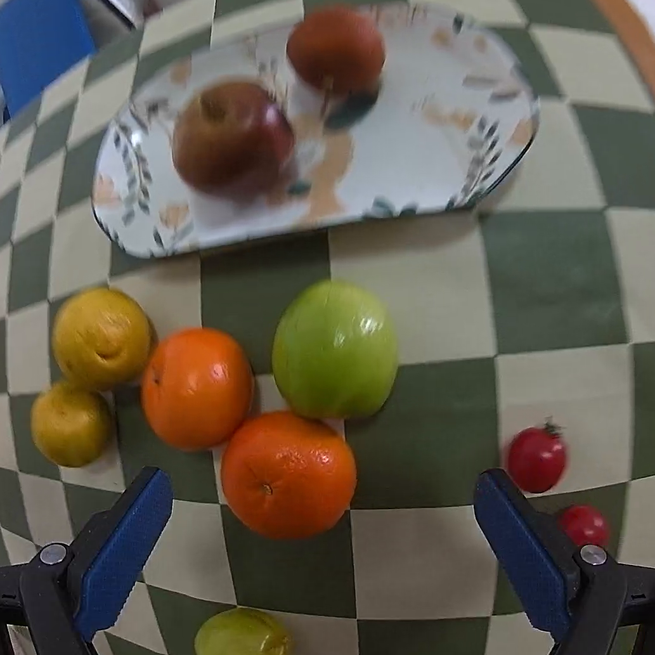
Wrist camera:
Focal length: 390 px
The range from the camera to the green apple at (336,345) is 15 cm.
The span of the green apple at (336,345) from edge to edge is 5 cm.
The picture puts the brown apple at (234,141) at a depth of 15 cm.
